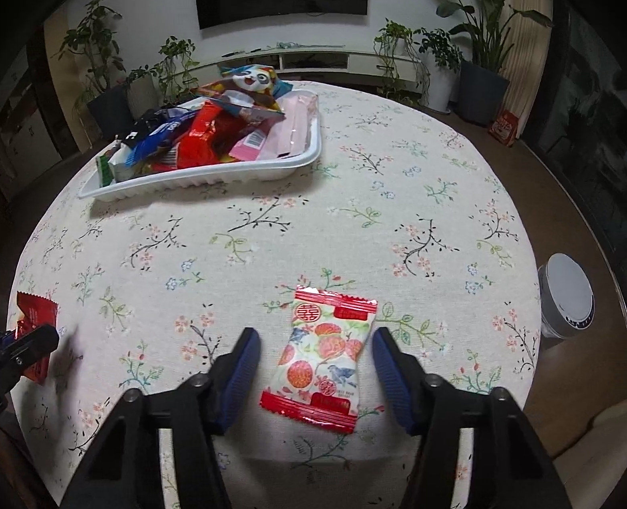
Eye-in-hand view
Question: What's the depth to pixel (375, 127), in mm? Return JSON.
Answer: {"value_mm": 260}

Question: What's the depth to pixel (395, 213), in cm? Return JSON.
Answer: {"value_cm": 16.6}

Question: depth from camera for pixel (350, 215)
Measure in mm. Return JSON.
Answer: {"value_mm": 165}

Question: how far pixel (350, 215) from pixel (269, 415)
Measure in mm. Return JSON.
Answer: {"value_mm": 131}

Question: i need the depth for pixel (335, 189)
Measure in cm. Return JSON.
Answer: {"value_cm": 18.3}

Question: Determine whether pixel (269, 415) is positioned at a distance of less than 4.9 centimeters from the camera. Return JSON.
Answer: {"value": false}

